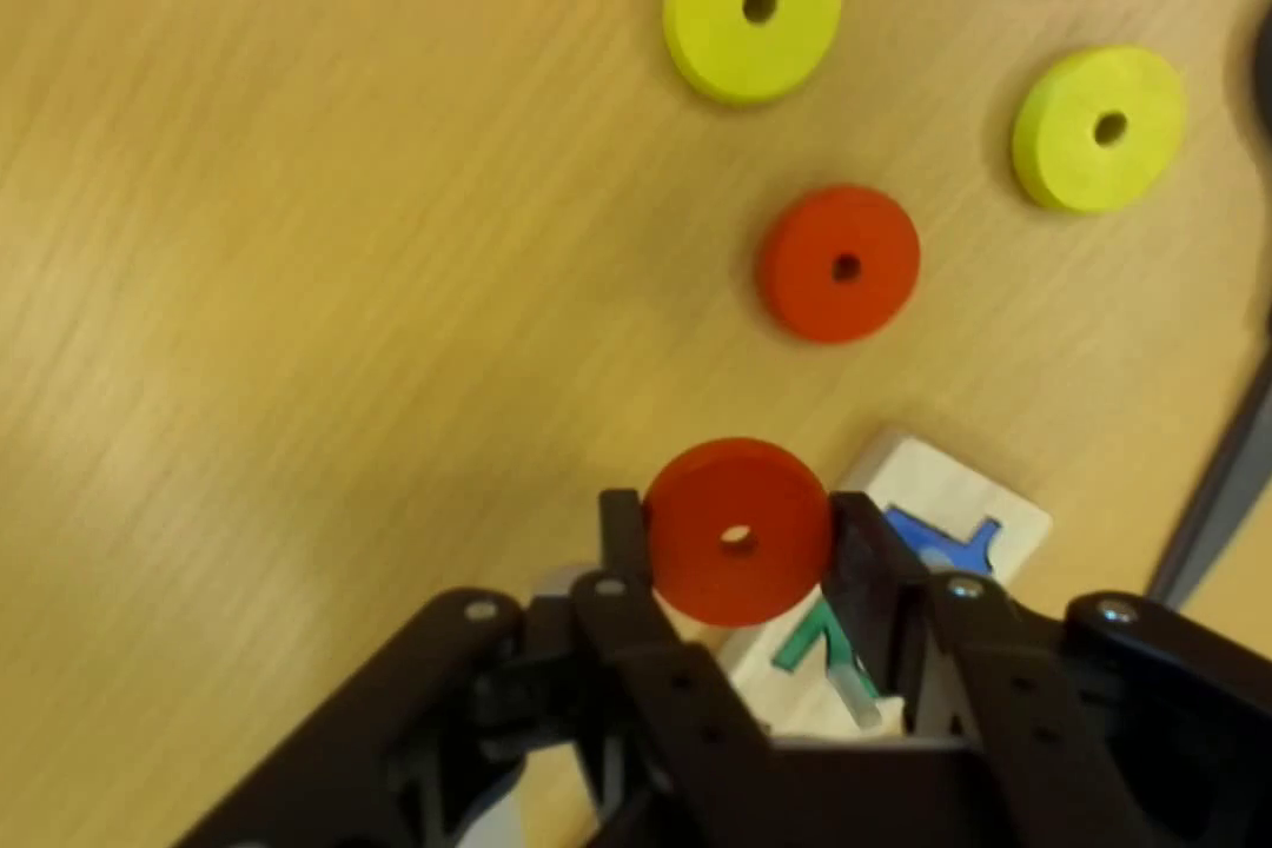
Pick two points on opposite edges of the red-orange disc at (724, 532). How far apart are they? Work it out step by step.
Real size ~ 3.1 cm
Endpoints: (649, 539), (829, 524)
Apparent size = sqrt((829 - 649)**2 + (539 - 524)**2) = 181 px
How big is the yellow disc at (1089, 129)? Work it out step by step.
Real size ~ 3.8 cm
Endpoints: (1014, 129), (1183, 129)
Apparent size = 1183 - 1014 = 169 px
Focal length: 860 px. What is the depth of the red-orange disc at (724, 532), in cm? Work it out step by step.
Distance = focal length * real size / apparent size = 860 * 3.1 / 181 = 14.7 cm
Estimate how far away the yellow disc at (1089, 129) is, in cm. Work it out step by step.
Distance = focal length * real size / apparent size = 860 * 3.8 / 169 = 19.3 cm
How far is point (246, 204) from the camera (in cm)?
18.7
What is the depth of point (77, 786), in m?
0.24
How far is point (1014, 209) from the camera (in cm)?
20.9
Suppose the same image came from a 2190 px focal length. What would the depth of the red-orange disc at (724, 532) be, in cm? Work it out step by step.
Distance = focal length * real size / apparent size = 2190 * 3.1 / 181 = 37.5 cm
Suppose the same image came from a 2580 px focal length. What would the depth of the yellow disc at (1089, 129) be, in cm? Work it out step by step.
Distance = focal length * real size / apparent size = 2580 * 3.8 / 169 = 58.0 cm
